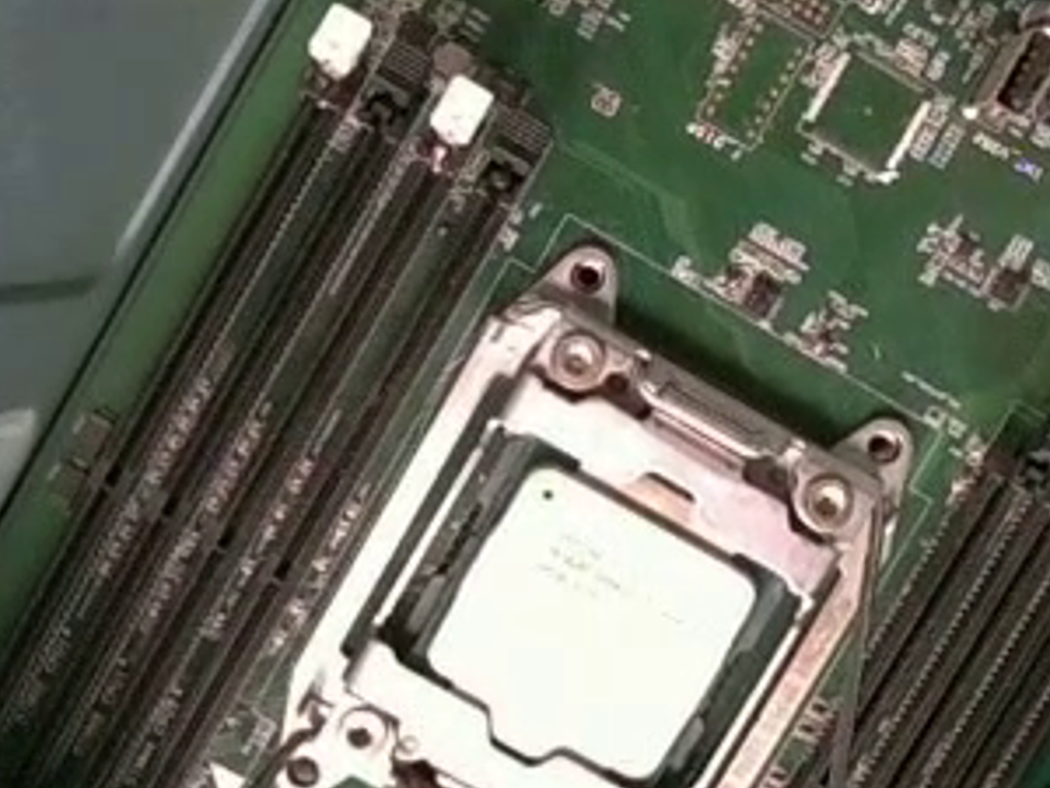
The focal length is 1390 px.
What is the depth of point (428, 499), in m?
0.223
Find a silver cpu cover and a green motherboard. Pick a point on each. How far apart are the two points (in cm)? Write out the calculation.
Silver cpu cover: at (593, 607), depth: about 22.0 cm
Green motherboard: at (911, 152), depth: about 22.5 cm
Offset in the image plane: about 8.9 cm
Depth offset = 22.5 - 22.0 = 0.5 cm
Distance = sqrt(offset in the image plane^2 + depth offset^2) = sqrt(8.9^2 + 0.5^2) = 8.9 cm
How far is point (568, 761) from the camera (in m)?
0.222
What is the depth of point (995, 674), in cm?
22.7
